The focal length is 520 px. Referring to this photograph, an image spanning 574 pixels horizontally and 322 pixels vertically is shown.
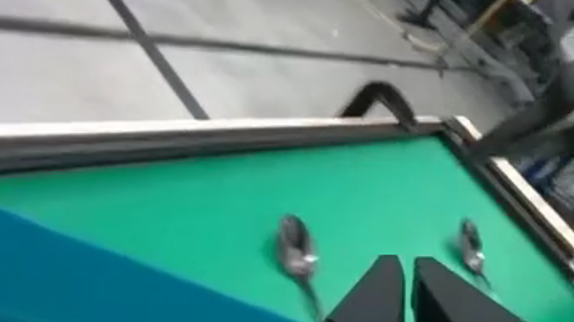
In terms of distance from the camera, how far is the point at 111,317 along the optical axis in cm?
29.7

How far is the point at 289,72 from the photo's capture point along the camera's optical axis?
257.4 cm

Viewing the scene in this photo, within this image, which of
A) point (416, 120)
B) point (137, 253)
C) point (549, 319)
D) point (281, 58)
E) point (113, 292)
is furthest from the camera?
point (281, 58)

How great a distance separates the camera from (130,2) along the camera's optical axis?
7.420 ft

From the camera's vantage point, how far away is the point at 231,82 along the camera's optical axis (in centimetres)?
223.3

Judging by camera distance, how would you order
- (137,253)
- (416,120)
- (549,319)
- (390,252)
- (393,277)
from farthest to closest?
(416,120), (549,319), (390,252), (137,253), (393,277)

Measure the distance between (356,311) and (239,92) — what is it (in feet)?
7.101

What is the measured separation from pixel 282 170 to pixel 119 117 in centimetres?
131.3

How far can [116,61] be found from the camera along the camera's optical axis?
6.302 feet

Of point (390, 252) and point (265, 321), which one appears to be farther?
point (390, 252)

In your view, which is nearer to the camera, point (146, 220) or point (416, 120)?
point (146, 220)

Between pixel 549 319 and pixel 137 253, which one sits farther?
pixel 549 319

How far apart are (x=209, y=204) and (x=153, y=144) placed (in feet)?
0.211

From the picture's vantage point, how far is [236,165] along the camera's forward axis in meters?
0.489

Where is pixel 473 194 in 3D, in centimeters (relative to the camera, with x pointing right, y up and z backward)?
(27.0, -4.8, -72.3)

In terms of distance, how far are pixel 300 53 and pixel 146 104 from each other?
116.0cm

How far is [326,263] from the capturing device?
454mm

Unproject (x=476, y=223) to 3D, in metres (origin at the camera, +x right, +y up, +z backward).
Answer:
(0.252, -0.083, -0.659)

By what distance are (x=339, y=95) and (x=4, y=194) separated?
241.0cm

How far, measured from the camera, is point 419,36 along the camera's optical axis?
4220mm

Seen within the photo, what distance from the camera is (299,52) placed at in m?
2.797

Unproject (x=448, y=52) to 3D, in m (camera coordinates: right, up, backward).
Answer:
(1.377, 0.931, -4.340)

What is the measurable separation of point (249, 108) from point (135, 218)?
1.789 m
